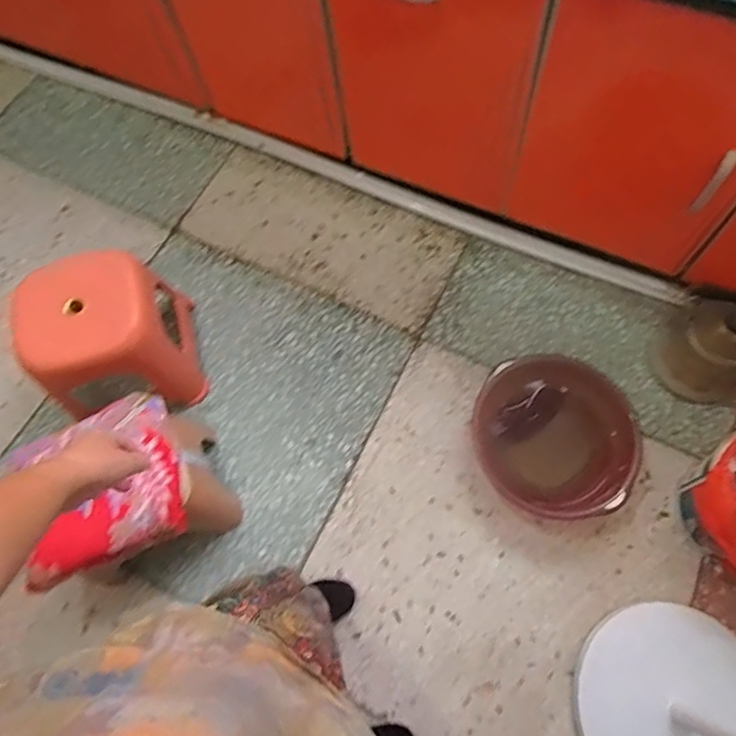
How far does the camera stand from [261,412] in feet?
4.55

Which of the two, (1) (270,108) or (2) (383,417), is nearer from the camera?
(2) (383,417)

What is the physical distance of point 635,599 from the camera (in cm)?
116.5

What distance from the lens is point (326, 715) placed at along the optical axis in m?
0.34

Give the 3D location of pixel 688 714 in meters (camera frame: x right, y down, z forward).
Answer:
(0.580, 0.625, 1.032)

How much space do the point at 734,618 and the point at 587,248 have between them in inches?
34.21

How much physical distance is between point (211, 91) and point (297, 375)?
874 mm

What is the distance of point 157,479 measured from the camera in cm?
107.4

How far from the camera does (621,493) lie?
1119 mm

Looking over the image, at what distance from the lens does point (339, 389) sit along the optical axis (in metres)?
1.38

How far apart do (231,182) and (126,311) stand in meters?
0.65

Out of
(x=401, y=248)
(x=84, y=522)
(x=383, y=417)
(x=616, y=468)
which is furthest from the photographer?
(x=401, y=248)

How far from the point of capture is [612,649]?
3.713 ft

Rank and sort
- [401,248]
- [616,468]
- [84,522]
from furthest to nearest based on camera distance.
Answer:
[401,248] → [616,468] → [84,522]

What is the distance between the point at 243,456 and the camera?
52.94 inches

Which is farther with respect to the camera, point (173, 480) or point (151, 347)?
point (151, 347)

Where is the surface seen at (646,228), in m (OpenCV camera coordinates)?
(0.668, -0.334, 1.306)

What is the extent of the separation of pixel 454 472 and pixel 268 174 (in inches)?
39.41

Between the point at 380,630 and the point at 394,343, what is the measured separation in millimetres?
641

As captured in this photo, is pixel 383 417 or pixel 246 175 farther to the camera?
pixel 246 175

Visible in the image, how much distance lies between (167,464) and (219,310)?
51.7 cm

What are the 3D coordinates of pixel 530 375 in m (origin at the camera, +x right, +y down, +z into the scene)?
(0.366, 0.016, 1.253)

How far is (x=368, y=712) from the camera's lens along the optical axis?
114.9 cm
